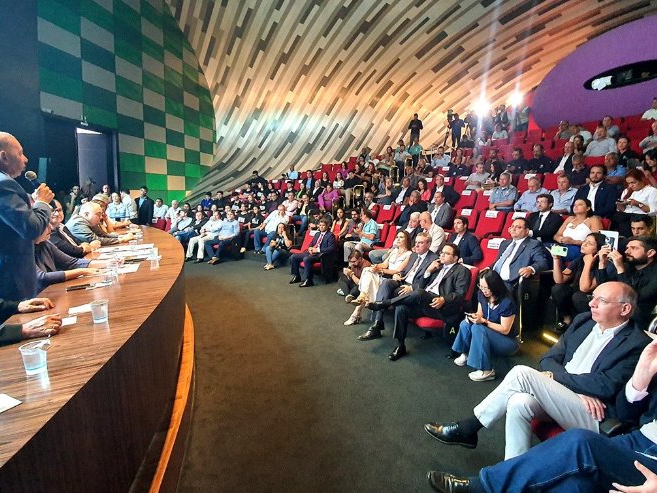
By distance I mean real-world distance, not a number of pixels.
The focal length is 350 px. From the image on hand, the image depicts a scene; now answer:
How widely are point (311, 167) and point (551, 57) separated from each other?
23.9 feet

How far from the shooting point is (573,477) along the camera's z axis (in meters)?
1.09

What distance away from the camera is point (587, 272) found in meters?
2.69

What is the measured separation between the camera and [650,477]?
1.00 meters

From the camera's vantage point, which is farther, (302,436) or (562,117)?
(562,117)

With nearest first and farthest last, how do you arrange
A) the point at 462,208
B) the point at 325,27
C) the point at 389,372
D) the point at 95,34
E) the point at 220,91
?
the point at 389,372 < the point at 462,208 < the point at 95,34 < the point at 325,27 < the point at 220,91

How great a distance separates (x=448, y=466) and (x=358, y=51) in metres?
9.76

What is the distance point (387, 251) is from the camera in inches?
176

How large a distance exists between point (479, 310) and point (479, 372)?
1.39 feet

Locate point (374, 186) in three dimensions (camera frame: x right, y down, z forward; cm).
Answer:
(102, -133, 764)

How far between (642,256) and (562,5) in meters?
8.23

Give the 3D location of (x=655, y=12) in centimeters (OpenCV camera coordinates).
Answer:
(712, -509, 746)

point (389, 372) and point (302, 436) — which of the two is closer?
point (302, 436)

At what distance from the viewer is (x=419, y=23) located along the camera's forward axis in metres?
8.37

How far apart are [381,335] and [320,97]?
8.75 meters

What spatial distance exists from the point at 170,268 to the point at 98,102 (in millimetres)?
6872

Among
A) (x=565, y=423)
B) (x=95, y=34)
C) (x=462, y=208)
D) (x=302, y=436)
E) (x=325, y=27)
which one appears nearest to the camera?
(x=565, y=423)

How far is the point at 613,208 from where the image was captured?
360 cm

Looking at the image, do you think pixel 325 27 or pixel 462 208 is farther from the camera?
pixel 325 27

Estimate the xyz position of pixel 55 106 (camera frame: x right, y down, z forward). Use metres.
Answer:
(-4.82, -2.47, 6.14)

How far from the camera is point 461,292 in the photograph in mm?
2695

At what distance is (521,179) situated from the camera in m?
5.18

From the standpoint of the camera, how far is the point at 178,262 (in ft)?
7.86
